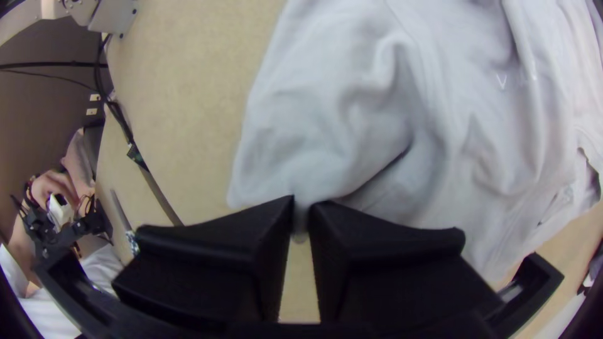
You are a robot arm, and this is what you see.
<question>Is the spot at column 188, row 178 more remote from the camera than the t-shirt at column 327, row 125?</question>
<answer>yes</answer>
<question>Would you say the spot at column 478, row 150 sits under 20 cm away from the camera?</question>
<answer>yes</answer>
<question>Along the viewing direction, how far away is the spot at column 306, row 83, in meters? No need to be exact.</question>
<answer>Somewhere near 0.11 m.</answer>
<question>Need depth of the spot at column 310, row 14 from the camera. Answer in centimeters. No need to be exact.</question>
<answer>11 cm or so.</answer>
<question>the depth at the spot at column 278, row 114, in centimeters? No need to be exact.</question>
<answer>Maybe 12 cm.</answer>
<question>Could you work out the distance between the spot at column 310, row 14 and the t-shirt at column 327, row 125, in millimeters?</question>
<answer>Looks like 69 mm.</answer>
